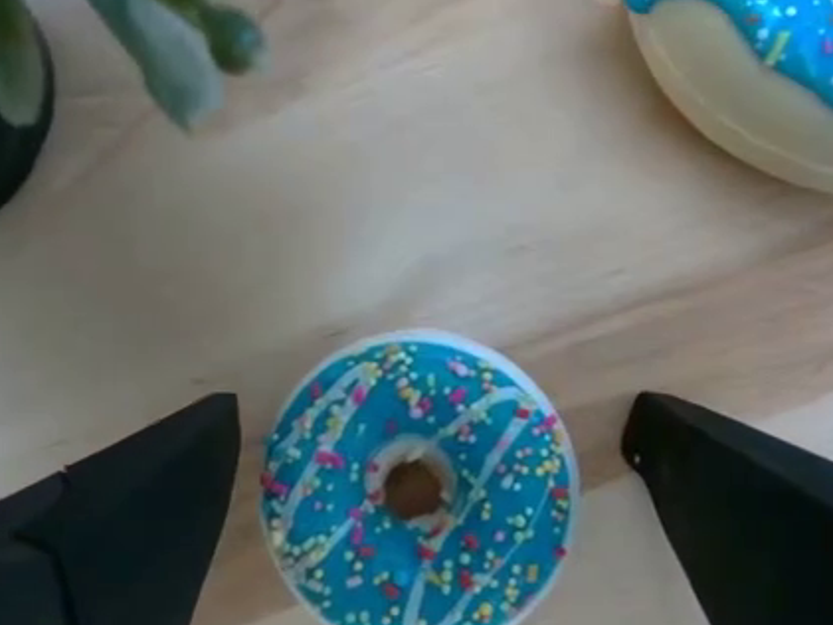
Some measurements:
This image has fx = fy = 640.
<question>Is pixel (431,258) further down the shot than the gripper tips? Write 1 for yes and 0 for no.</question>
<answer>0</answer>
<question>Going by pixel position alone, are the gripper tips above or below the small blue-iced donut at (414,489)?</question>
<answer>above</answer>
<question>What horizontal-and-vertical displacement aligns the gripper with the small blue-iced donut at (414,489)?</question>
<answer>left: 0.5 centimetres and down: 0.8 centimetres</answer>
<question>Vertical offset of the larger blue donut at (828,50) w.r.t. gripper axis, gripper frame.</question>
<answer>up: 6.1 centimetres</answer>
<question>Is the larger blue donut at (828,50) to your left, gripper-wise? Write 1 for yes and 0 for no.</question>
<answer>0</answer>
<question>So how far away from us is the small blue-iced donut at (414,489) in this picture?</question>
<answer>about 10.6 centimetres</answer>
